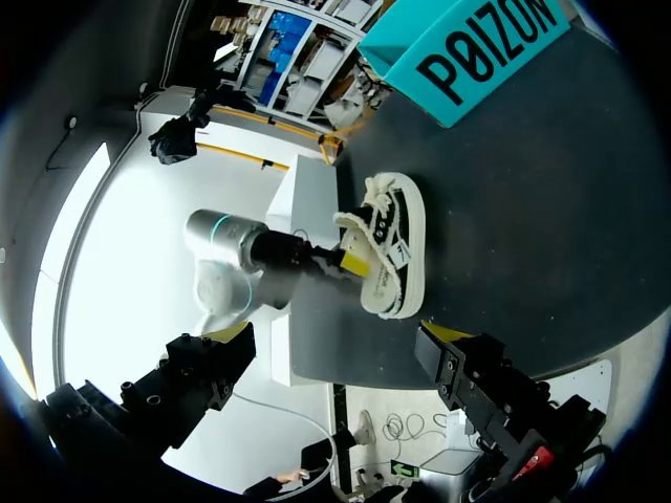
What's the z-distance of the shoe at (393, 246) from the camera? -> About 315 mm
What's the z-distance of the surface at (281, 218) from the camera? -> About 923 mm
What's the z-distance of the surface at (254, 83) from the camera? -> About 2119 mm
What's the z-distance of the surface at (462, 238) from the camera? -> About 276 mm
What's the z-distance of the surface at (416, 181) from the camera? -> About 377 mm
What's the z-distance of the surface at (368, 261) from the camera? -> About 350 mm
